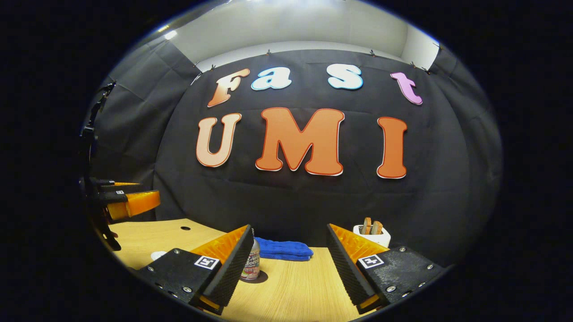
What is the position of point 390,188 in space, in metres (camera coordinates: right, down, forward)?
(0.339, 0.089, 0.381)

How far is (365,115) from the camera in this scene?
0.444m

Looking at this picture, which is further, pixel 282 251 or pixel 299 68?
pixel 299 68

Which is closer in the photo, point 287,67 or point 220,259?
point 220,259

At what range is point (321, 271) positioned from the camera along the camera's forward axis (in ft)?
0.893

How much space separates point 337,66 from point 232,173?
2.525ft

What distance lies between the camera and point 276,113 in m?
0.519

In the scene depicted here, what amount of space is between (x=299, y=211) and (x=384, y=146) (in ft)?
1.257

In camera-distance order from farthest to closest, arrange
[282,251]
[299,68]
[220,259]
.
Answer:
[299,68]
[282,251]
[220,259]

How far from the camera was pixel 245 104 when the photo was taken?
57.5 centimetres

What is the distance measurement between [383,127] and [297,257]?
566 millimetres

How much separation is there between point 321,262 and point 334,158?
1.238 feet

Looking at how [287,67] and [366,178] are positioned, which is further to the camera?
[287,67]

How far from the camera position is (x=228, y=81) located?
685 mm

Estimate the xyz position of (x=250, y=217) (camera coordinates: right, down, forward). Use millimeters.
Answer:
(-141, 221, 490)

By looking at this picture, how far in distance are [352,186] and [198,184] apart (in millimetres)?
634

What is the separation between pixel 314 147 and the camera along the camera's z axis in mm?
461

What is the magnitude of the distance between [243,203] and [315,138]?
0.370 meters

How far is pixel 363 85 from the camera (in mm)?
476

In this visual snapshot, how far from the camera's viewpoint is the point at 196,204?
558 mm

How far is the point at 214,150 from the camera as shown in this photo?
557mm

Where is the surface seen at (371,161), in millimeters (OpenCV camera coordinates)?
(275, -14, 413)

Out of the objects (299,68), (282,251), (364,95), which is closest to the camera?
(282,251)
